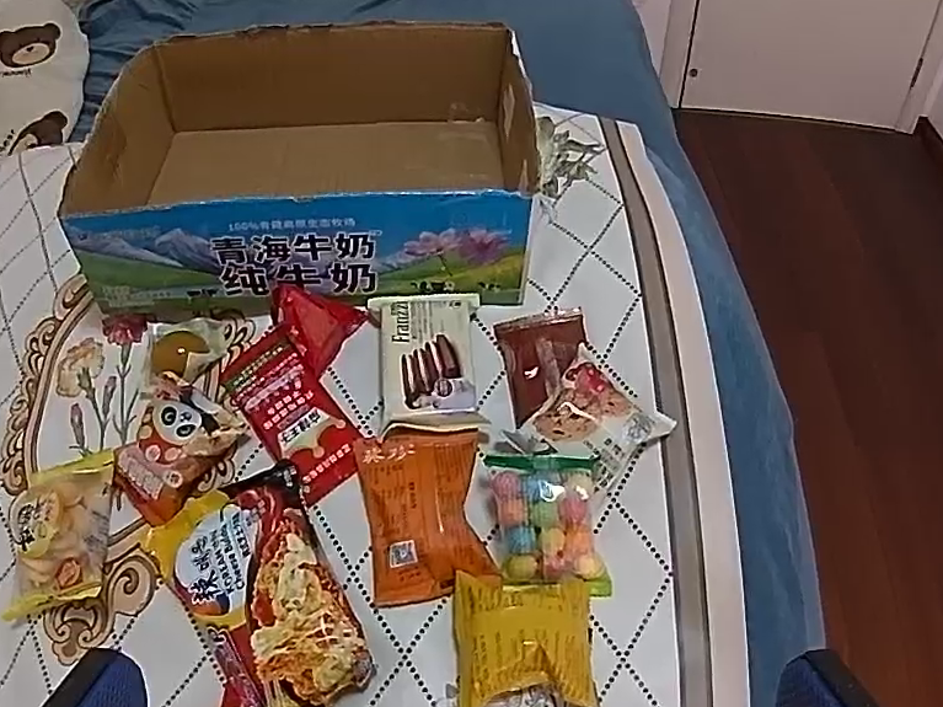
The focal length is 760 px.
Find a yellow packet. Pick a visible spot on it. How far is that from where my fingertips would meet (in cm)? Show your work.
Where the fingertips would meet: pixel (466, 643), depth ≈ 12.9 cm
Yellow packet: pixel (516, 636), depth ≈ 39.8 cm
Ahead = object depth - fingertip depth = 39.8 - 12.9 = 26.9 cm
Right of the fingertips ≈ 3.0 cm
Down from the fingertips ≈ 7.2 cm
Total distance = sqrt(ahead^2 + right^2 + down^2) = sqrt(26.9^2 + 3.0^2 + 7.2^2) = 28.0 cm
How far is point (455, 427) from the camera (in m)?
0.493
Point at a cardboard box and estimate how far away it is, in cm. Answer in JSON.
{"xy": [339, 159], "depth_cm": 64.7}
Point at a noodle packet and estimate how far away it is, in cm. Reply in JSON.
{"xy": [414, 475], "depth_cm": 47.4}
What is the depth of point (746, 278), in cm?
166.0
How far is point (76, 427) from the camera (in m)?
0.508
